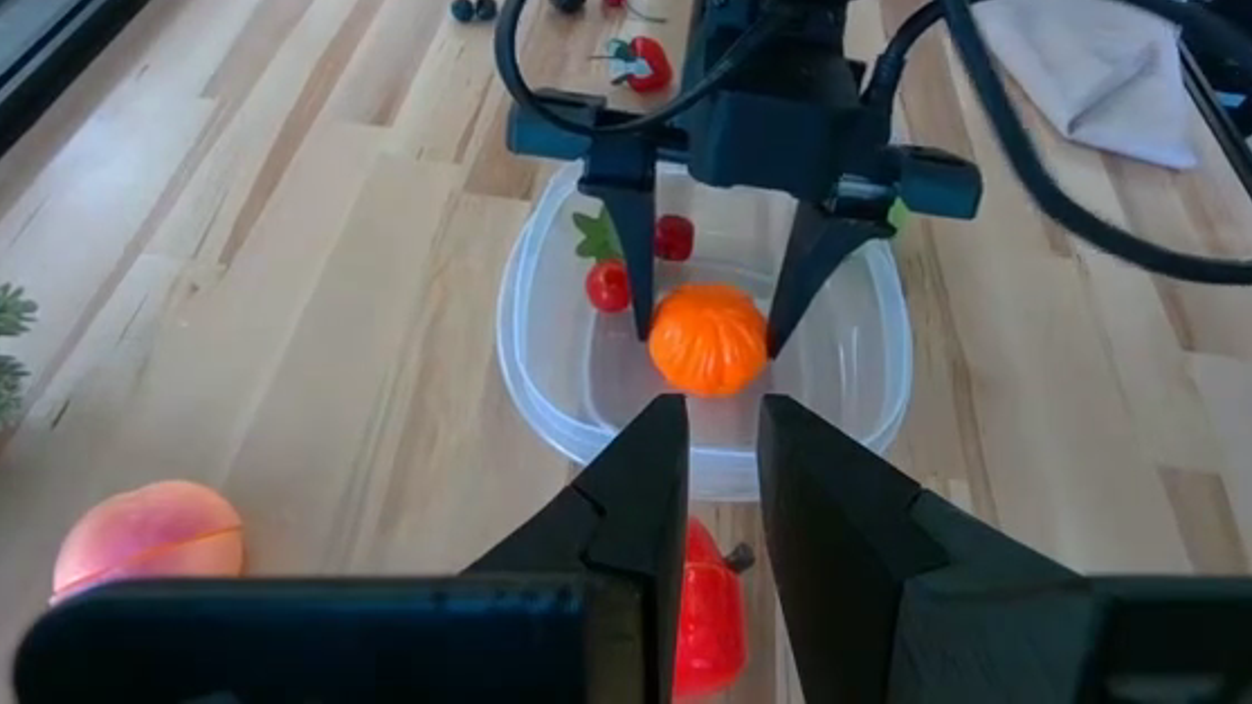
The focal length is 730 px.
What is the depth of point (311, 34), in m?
0.46
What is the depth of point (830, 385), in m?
0.34
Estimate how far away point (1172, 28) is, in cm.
54.4
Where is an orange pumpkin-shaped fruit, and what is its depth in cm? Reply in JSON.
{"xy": [709, 336], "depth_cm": 29.9}
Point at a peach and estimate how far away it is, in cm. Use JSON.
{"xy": [147, 538], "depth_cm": 24.4}
